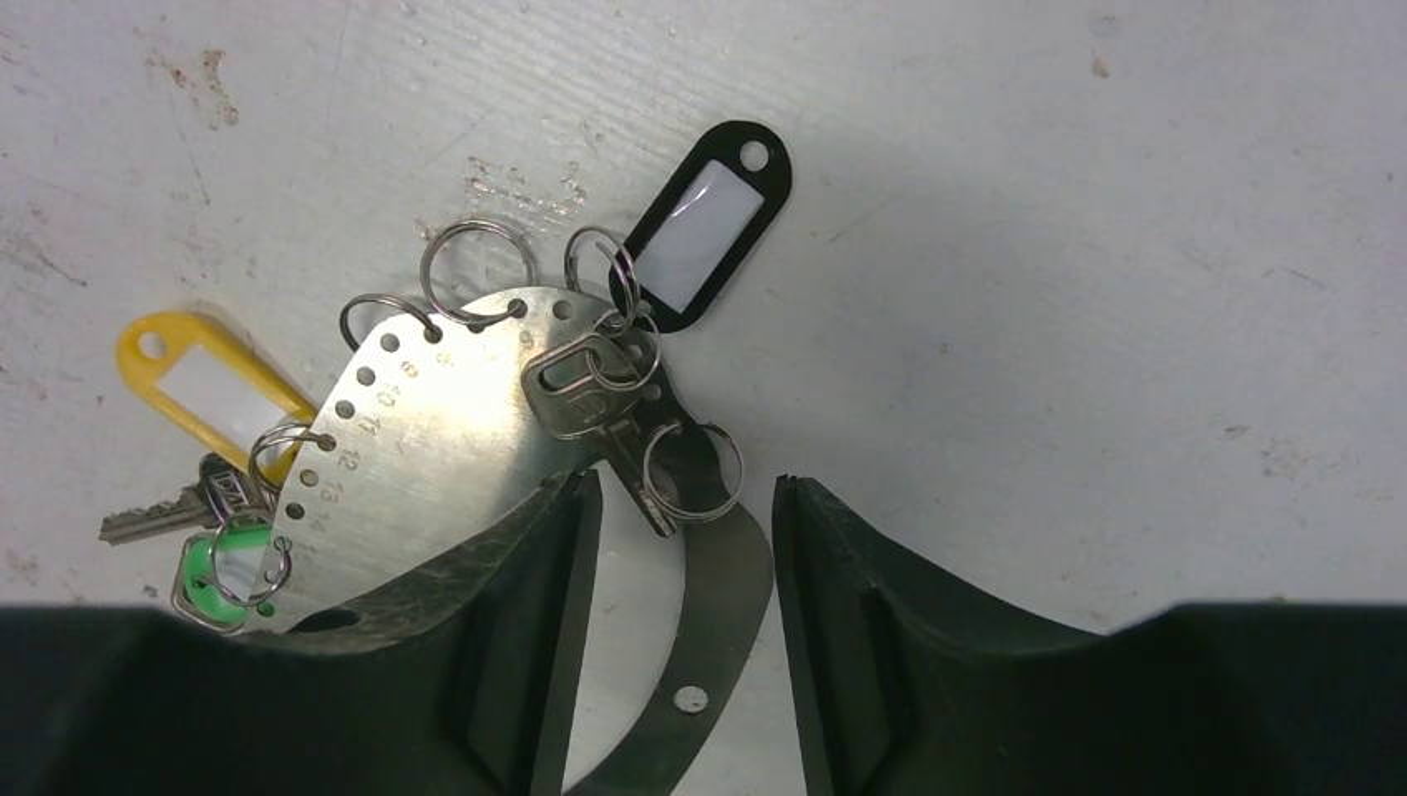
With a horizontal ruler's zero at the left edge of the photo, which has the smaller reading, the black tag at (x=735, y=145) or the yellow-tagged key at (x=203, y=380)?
the yellow-tagged key
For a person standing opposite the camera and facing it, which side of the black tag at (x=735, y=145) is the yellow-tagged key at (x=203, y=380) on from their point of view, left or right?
right
